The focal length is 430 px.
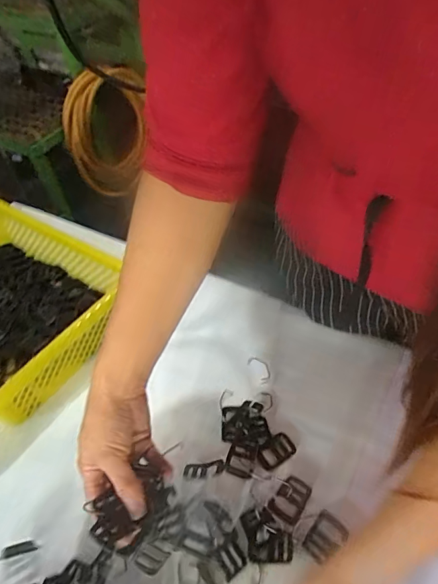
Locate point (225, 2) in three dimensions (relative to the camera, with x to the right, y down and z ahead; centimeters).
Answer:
(0.4, -15.0, 22.8)

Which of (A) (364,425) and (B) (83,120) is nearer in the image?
(A) (364,425)

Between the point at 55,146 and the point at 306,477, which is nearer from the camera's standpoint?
the point at 306,477

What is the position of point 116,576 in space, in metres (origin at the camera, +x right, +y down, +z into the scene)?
(-0.096, 0.270, 0.403)

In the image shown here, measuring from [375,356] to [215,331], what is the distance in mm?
216

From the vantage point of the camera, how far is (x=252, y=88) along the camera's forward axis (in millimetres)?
285

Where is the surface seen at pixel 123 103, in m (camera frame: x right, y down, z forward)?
(-0.324, -0.642, 1.501)

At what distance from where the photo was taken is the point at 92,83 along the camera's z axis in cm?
134.2

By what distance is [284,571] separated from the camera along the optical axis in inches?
15.39

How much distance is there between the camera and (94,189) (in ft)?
4.984

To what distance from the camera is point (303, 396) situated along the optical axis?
20.27 inches

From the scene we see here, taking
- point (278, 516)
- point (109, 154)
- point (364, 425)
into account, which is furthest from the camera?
point (109, 154)

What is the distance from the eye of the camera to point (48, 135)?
1342 mm

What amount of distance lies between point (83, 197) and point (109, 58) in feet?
1.496

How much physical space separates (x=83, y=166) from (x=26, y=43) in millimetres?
973

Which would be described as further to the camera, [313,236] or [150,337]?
[313,236]

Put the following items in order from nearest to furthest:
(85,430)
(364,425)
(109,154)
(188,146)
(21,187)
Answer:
(188,146)
(85,430)
(364,425)
(109,154)
(21,187)

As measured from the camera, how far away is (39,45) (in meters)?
2.017

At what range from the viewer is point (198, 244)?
0.374 m

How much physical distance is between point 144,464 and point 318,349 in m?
0.269

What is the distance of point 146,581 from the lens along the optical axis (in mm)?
399

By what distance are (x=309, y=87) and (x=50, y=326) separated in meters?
0.495

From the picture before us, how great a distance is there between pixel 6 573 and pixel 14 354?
0.896 ft
